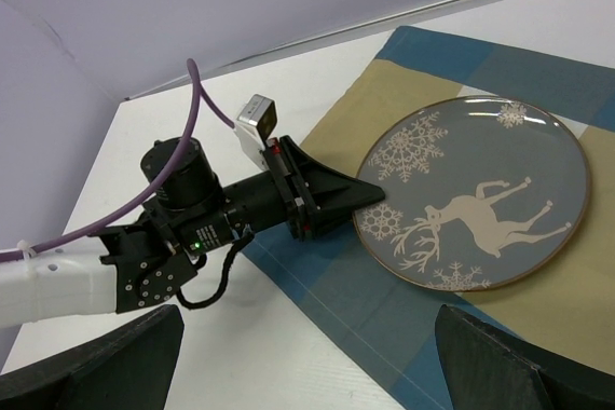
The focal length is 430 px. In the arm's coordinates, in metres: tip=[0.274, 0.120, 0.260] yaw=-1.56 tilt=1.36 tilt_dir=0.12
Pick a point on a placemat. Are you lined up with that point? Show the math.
Placemat: at (586, 309)
Where the gripper would land if lowered straight down: (458, 405)
Offset right in the image ≈ 0.109 m
Offset up in the image ≈ 0.064 m
Image right, in the arm's axes = (cos(yaw), sin(yaw)) = (cos(-1.56), sin(-1.56)) = (0.011, -1.000)
Image up, in the arm's axes = (-sin(yaw), cos(yaw)) = (1.000, 0.011)
Move = offset right · image right + offset up · image up = 0.109 · (0.011, -1.000) + 0.064 · (1.000, 0.011) = (0.065, -0.108) m
Goal = tip + move = (0.274, 0.120) + (0.065, -0.108) = (0.339, 0.012) m
Length of the move = √(0.065² + (-0.108)²) = 0.126 m
Lined up (within 0.02 m)? 0.126 ≥ 0.02, so no
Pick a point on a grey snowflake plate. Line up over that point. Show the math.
Grey snowflake plate: at (483, 175)
Where the gripper would land if lowered straight down: (458, 405)
Offset right in the image ≈ 0.059 m
Offset up in the image ≈ 0.209 m
Image right, in the arm's axes = (cos(yaw), sin(yaw)) = (cos(-1.56), sin(-1.56)) = (0.011, -1.000)
Image up, in the arm's axes = (-sin(yaw), cos(yaw)) = (1.000, 0.011)
Move = offset right · image right + offset up · image up = 0.059 · (0.011, -1.000) + 0.209 · (1.000, 0.011) = (0.210, -0.057) m
Goal = tip + move = (0.274, 0.120) + (0.210, -0.057) = (0.484, 0.063) m
Length of the move = √(0.210² + (-0.057)²) = 0.218 m
Lined up already (within 0.02 m)? 0.218 ≥ 0.02, so no
